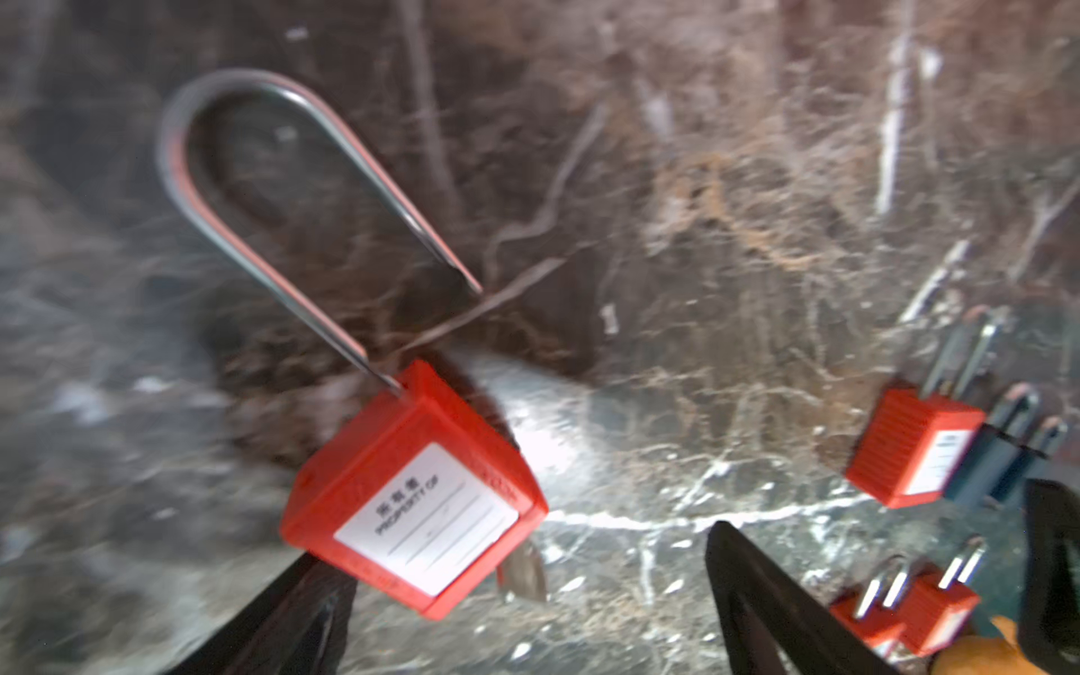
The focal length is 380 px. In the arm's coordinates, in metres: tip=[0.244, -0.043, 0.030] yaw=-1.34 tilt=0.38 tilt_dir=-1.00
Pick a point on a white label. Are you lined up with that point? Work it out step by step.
White label: pixel (436, 516)
Going straight down, the gripper lands at: (500, 485)
Error right in the picture ≈ -0.021 m
Error up in the picture ≈ 0.017 m, ignoring height (the point only appears below the landing spot because of the viewpoint)
Picture right, in the arm's axes = (cos(yaw), sin(yaw)) = (cos(-1.34), sin(-1.34)) = (0.229, -0.973)
Picture up, in the arm's axes = (-sin(yaw), cos(yaw)) = (0.973, 0.229)
Move = error right · picture right + error up · picture up = -0.021 · (0.229, -0.973) + 0.017 · (0.973, 0.229) = (0.012, 0.024) m
Target = tip + move = (0.244, -0.043) + (0.012, 0.024) = (0.256, -0.019) m
Distance to move = √(0.012² + 0.024²) = 0.027 m
Lined up (within 0.02 m)? 0.027 ≥ 0.02, so no
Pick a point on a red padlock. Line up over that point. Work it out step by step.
Red padlock: pixel (935, 608)
Going straight down, the gripper lands at: (500, 485)
Error right in the picture ≈ 0.293 m
Error up in the picture ≈ -0.170 m
Picture right, in the arm's axes = (cos(yaw), sin(yaw)) = (cos(-1.34), sin(-1.34)) = (0.229, -0.973)
Picture up, in the arm's axes = (-sin(yaw), cos(yaw)) = (0.973, 0.229)
Move = error right · picture right + error up · picture up = 0.293 · (0.229, -0.973) + (-0.170) · (0.973, 0.229) = (-0.098, -0.324) m
Target = tip + move = (0.244, -0.043) + (-0.098, -0.324) = (0.146, -0.367) m
Distance to move = √((-0.098)² + (-0.324)²) = 0.338 m
Already lined up (within 0.02 m)? 0.338 ≥ 0.02, so no
